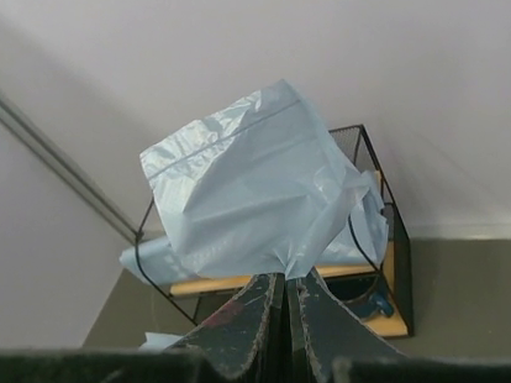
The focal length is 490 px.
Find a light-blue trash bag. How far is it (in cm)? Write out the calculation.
Position in the image: (254, 185)
Edge pixels: (161, 220), (352, 165)
Apparent size = √((352 - 161)² + (220 - 165)²) = 199 px
Real size ≈ 4.8 cm
Distance = focal length · real size / apparent size = 490 · 4.8 / 199 = 11.8 cm
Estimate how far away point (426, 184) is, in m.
0.704
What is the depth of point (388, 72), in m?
0.576
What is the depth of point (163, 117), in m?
0.749
